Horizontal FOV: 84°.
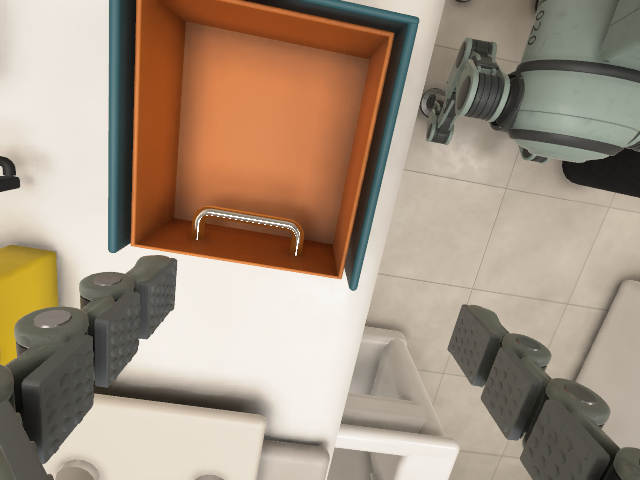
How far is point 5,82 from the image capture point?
1.218ft

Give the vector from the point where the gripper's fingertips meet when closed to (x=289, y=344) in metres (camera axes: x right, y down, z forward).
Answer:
(-0.040, 0.112, 0.327)

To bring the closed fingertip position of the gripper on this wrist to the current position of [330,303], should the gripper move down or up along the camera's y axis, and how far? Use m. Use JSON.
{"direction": "down", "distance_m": 0.054}

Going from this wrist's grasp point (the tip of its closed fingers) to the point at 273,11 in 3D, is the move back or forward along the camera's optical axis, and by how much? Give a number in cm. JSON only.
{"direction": "forward", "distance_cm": 11.7}

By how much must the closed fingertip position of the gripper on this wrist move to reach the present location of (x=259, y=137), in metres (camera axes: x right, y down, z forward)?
(-0.064, -0.137, 0.234)

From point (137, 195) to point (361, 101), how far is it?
0.773 feet

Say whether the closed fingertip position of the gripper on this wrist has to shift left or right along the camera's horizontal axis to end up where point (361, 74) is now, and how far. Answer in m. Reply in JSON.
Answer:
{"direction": "right", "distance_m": 0.043}

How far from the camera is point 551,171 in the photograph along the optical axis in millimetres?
1265

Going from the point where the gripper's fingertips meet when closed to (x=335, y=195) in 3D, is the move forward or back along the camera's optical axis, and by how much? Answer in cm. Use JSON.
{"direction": "forward", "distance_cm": 25.4}

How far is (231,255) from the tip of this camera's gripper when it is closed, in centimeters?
20.1

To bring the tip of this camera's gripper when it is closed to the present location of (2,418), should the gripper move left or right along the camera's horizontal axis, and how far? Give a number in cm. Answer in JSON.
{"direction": "left", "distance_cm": 5.6}

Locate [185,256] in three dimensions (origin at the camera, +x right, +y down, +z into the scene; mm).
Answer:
(-164, 20, 433)

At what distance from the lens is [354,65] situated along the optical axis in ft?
1.187

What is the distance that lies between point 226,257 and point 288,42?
0.724 ft

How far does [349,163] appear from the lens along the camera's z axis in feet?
1.265

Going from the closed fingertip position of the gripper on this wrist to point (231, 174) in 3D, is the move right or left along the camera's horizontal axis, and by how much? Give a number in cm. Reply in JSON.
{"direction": "left", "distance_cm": 9.7}

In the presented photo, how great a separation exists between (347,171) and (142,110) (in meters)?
0.204

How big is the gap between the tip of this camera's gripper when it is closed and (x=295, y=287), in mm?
305

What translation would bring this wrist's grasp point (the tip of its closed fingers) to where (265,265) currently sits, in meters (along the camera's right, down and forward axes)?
(-0.049, -0.004, 0.177)

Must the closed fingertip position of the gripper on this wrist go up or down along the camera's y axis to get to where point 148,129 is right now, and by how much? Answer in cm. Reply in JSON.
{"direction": "up", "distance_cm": 12.2}
